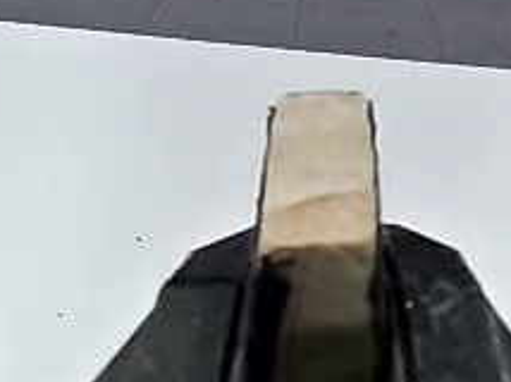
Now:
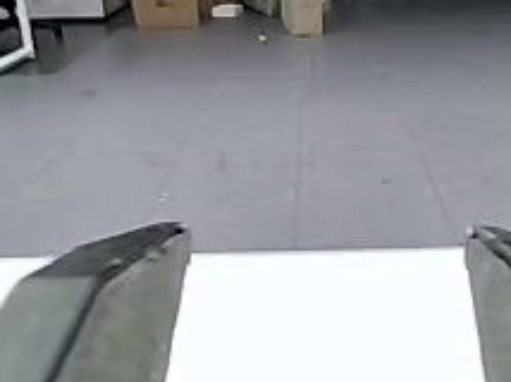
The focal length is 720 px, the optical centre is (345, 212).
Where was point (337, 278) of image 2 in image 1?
[400, 81]
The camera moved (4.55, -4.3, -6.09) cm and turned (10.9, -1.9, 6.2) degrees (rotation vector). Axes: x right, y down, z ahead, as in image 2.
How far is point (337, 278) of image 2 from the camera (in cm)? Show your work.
In image 1: (400, 81)
Lens distortion: small
Corrected for the turn = (400, 81) rotated by (-10.9, 1.9, -6.2) degrees = (416, 213)
Parallax in x = 416 − 337 = 79 px
Pixels from centre = 416 − 345 = 71 px
Depth = (focal length × move right − pixels from centre × move ahead) / parallax = (720 × 4.55 − 71 × (-6.09)) / 79 = (3276 − (-432.39)) / 79 = 3708.39 / 79 = 46.9 cm
